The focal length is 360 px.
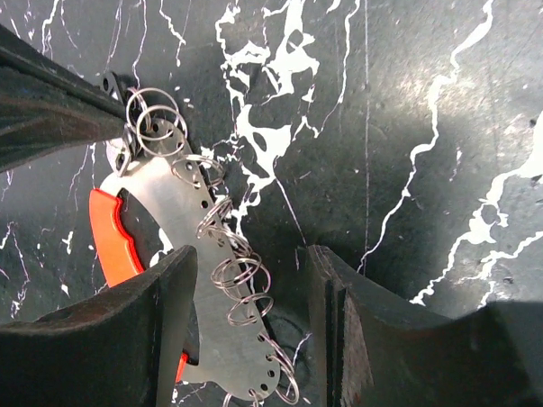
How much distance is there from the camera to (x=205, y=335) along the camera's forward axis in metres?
0.184

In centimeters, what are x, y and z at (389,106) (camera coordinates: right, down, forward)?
(4.4, -3.6, 13.4)

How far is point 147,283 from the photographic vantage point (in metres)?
0.096

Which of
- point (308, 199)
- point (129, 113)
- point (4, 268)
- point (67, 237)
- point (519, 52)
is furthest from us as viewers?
point (4, 268)

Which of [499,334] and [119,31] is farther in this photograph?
[119,31]

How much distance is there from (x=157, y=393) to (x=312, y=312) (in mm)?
63

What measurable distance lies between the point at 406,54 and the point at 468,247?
74mm

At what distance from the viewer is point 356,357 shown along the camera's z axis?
7.4 centimetres

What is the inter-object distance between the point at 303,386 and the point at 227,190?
0.101 metres

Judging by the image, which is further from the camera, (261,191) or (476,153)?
(261,191)

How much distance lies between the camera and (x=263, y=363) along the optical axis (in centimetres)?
17.1

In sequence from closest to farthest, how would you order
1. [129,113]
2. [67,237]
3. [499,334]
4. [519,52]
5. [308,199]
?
[499,334] → [519,52] → [308,199] → [129,113] → [67,237]

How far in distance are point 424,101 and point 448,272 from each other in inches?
2.55

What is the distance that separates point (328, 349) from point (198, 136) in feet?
0.370

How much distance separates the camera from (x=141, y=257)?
7.74 inches

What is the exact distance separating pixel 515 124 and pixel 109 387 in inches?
5.46

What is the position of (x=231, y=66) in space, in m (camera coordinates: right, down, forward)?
(-0.017, -0.060, 0.157)

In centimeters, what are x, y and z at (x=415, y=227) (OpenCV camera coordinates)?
(5.6, 0.9, 13.7)

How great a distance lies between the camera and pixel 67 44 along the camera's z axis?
194 millimetres

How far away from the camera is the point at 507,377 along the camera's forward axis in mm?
34

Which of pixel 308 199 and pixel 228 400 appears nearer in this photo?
pixel 308 199

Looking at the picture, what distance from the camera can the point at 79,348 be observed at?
2.05 inches

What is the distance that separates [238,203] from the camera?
16.7cm
